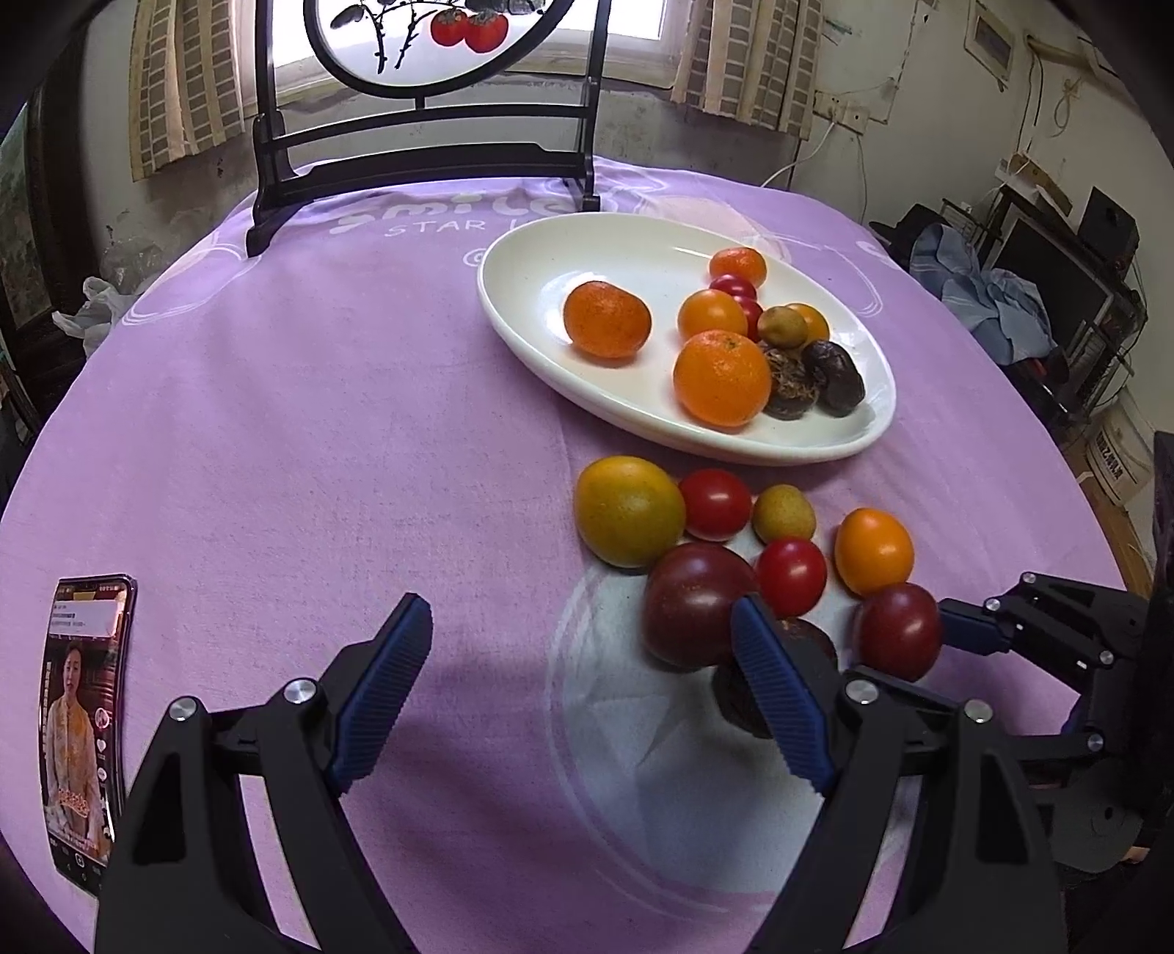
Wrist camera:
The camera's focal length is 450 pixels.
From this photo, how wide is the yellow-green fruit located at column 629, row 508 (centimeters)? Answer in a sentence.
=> The width across the yellow-green fruit located at column 629, row 508 works out to 3.8 cm.
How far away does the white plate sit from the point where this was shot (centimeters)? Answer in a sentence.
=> The scene depth at the white plate is 25.7 cm.
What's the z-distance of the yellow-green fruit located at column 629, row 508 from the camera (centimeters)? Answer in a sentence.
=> Measured from the camera, the yellow-green fruit located at column 629, row 508 is 14.6 cm away.
